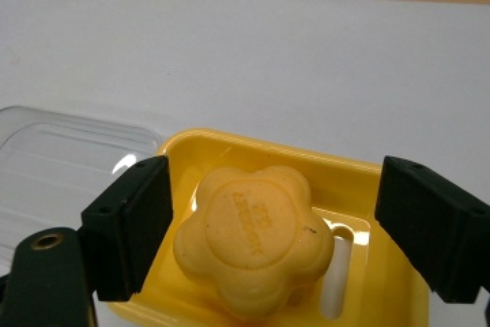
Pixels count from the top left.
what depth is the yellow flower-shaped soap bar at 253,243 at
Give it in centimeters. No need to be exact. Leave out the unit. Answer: 11
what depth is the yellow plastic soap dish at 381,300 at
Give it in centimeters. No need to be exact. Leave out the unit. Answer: 13
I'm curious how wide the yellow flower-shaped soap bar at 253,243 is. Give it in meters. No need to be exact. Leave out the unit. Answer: 0.06
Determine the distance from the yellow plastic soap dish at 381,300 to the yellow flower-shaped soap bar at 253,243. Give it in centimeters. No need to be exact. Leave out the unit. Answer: 6
